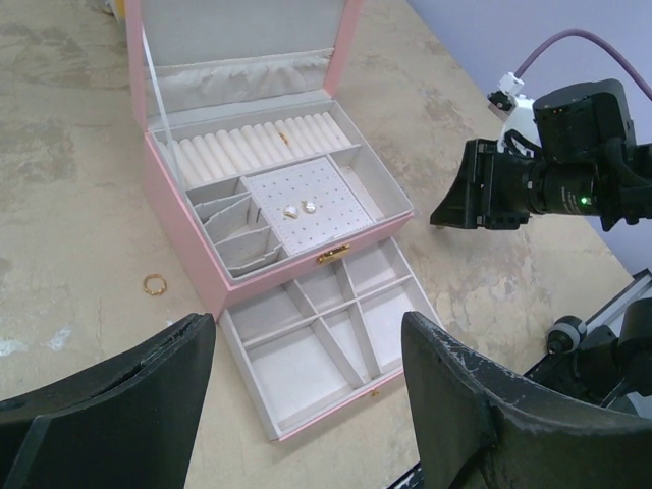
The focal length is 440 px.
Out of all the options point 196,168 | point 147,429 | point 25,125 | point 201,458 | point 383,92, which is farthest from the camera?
point 383,92

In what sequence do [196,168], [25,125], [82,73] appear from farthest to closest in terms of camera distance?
[82,73] → [25,125] → [196,168]

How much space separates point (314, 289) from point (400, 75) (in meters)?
0.471

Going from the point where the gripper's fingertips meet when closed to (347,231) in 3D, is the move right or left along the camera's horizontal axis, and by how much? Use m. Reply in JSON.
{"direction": "right", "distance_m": 0.028}

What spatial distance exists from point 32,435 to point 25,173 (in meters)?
0.450

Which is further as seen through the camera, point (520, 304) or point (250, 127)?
point (520, 304)

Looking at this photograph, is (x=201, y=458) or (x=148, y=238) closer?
(x=201, y=458)

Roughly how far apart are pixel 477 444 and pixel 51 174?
1.552 feet

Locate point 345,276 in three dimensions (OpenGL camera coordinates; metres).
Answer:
(0.021, -0.034, -0.465)

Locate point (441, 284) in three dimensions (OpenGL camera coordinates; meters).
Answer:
(0.145, -0.051, -0.549)

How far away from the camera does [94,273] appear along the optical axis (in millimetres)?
397

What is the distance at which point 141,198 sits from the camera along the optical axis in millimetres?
453

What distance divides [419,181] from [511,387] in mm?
571

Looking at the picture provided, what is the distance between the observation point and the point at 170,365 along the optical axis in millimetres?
105

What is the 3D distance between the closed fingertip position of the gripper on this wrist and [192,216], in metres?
0.254

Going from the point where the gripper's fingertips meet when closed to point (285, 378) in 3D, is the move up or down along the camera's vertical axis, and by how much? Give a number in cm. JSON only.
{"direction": "down", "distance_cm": 9.9}

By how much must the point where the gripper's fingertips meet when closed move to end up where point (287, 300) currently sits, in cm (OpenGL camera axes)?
(-3.2, -3.0, -29.7)

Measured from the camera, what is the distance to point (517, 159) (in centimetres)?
46.0

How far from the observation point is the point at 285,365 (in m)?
0.414

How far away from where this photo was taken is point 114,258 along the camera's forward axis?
411 mm

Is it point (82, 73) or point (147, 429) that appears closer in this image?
point (147, 429)

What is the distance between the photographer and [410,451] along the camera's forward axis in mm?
424

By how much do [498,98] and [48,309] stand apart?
1.596ft

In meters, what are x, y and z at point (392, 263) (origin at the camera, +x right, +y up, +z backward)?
(0.078, -0.022, -0.516)

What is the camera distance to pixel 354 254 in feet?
1.657

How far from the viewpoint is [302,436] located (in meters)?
0.393

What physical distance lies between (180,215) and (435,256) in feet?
1.084
